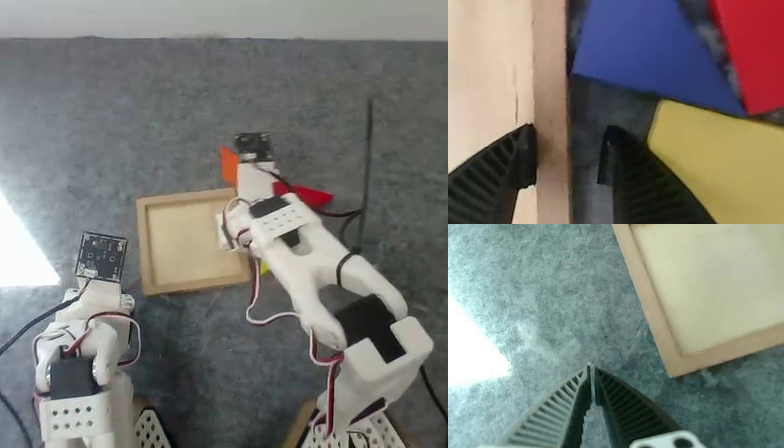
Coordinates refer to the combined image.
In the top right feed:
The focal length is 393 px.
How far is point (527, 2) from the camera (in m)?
0.12
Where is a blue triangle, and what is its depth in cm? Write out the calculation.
Location: (645, 33)
Endpoints: (580, 75), (682, 11)
Size in pixels = √((682 - 580)² + (75 - 11)²) = 120 px
Real size ≈ 3.3 cm
Distance = focal length × real size / size in pixels = 393 × 3.3 / 120 = 10.8 cm
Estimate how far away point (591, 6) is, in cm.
11.0
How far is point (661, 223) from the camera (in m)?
0.09
